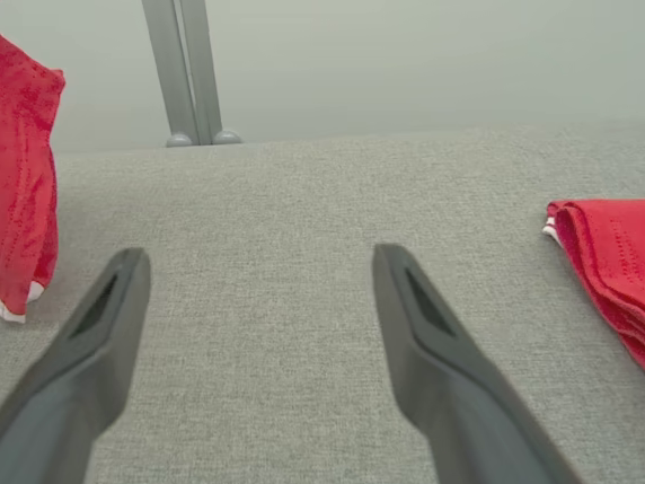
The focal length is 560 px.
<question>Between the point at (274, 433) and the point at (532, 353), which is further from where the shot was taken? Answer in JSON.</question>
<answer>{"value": "point at (532, 353)"}</answer>
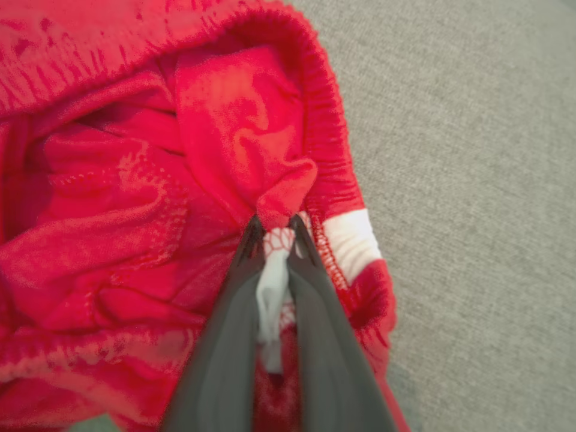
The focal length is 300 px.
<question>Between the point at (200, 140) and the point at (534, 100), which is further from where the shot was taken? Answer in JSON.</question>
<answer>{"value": "point at (534, 100)"}</answer>
